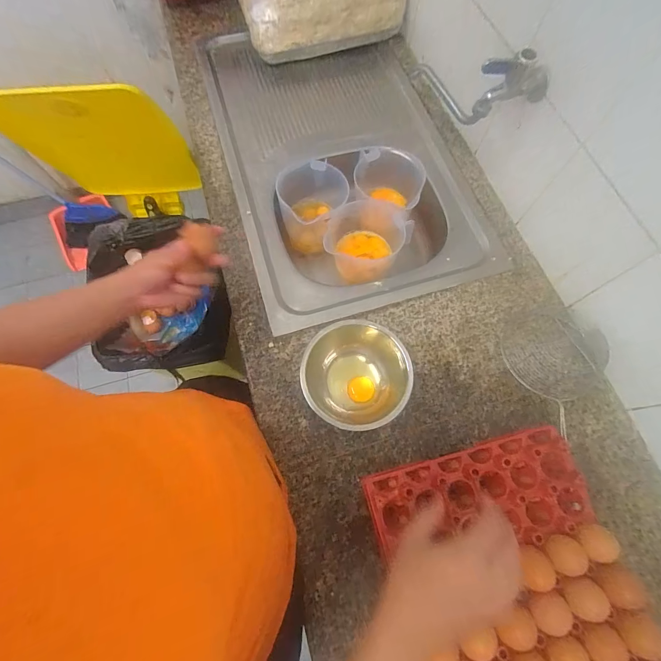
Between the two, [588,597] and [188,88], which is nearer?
[588,597]

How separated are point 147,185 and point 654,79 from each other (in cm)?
104.1

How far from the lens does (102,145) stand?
0.783 metres

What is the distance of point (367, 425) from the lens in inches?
19.99

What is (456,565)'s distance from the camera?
1.046 ft

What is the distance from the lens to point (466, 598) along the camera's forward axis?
1.002 feet

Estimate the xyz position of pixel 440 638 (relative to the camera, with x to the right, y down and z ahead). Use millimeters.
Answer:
(99, 277, 308)

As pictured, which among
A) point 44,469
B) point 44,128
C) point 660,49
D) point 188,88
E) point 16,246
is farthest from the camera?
point 16,246

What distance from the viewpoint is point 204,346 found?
0.882 meters

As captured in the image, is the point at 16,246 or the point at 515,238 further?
the point at 16,246

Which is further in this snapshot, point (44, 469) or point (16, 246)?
point (16, 246)

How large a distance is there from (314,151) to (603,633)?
0.968m

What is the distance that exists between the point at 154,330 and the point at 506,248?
3.017 feet

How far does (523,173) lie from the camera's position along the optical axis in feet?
2.266

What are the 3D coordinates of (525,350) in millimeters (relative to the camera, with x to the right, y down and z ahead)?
(359, 37, 630)

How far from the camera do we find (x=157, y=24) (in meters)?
1.205

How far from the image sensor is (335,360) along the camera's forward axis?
605 millimetres

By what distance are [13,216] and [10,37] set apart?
857mm

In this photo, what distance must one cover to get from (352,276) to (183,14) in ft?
3.015

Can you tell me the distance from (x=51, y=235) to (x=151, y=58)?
1025 mm

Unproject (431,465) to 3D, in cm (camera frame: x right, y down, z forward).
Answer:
(14.1, 18.9, 47.9)

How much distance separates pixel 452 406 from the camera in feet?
1.941

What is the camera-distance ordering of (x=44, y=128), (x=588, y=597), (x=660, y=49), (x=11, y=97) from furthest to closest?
1. (x=44, y=128)
2. (x=11, y=97)
3. (x=660, y=49)
4. (x=588, y=597)
